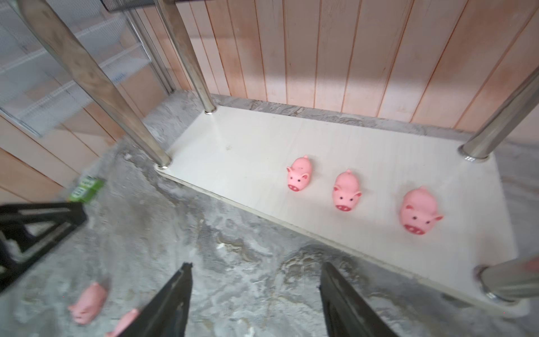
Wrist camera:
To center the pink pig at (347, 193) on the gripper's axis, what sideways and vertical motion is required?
Go 10.8 centimeters right and 4.5 centimeters down.

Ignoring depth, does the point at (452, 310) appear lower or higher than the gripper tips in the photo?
In the photo, the point at (452, 310) appears lower than the gripper tips.

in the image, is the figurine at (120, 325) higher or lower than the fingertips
In the image, the figurine at (120, 325) appears lower than the fingertips.

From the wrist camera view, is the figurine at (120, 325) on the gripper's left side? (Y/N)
Y

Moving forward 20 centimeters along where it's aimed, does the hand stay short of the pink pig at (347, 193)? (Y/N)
N

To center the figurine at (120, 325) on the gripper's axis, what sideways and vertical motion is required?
The gripper should go 19.0 centimeters left and 21.0 centimeters down.

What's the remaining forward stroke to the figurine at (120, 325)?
7.5 centimeters forward.

